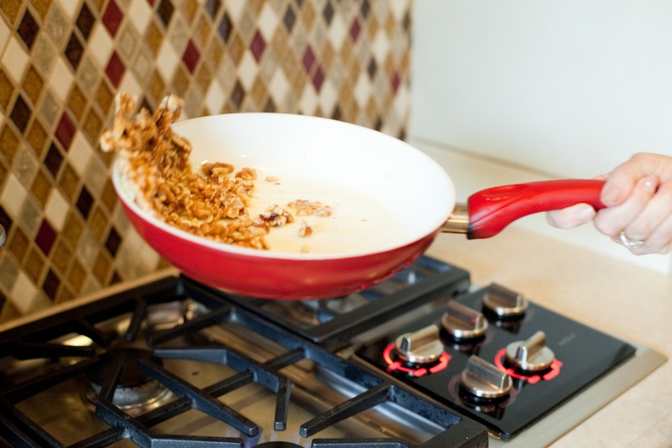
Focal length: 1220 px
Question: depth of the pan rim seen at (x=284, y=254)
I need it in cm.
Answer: 92.0 cm

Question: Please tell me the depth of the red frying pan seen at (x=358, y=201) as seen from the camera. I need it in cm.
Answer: 107.4 cm

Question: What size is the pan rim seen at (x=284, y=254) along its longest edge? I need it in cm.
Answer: 25.5 cm

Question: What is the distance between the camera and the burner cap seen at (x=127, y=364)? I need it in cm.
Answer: 108.4 cm

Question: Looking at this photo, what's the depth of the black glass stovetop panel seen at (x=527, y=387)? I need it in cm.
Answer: 108.2 cm

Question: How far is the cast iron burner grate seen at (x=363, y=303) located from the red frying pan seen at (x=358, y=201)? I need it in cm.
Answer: 19.6 cm

